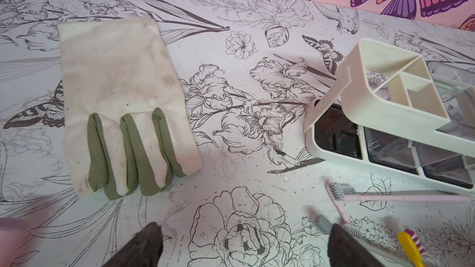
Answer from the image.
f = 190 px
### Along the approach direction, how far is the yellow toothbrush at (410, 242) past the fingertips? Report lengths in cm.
6.5 centimeters from the fingertips.

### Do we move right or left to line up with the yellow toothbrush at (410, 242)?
Right, judging by the image.

